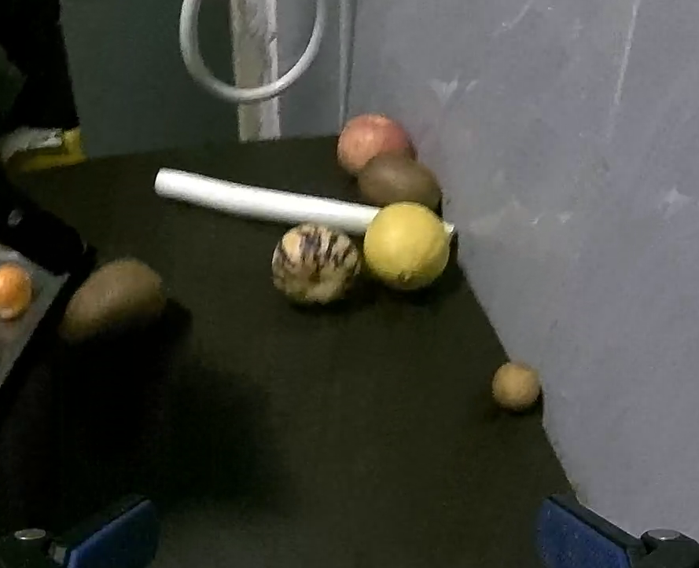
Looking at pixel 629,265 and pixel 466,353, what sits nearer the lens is pixel 629,265.
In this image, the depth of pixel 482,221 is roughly 377 mm.
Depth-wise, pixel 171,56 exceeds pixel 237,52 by 295 mm.
